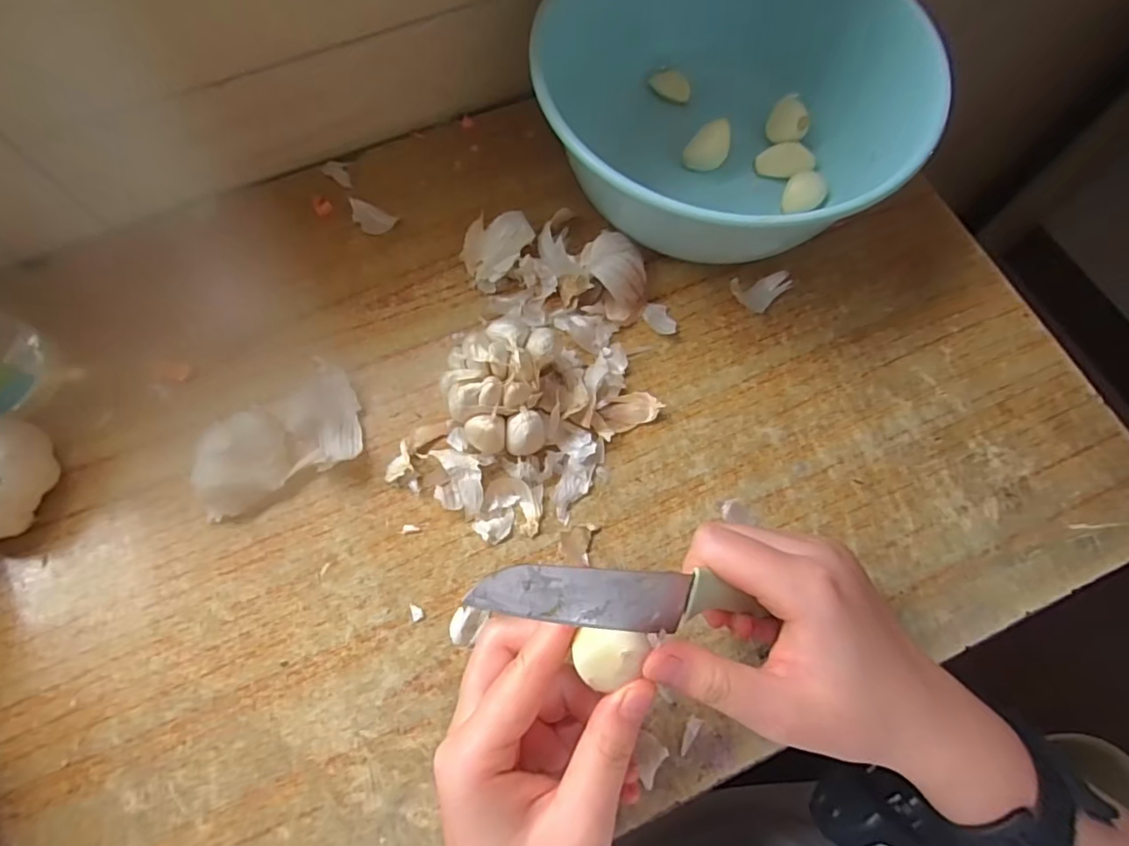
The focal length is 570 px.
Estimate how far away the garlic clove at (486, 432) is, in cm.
27.5
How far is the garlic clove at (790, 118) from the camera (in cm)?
32.5
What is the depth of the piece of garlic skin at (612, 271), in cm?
30.8
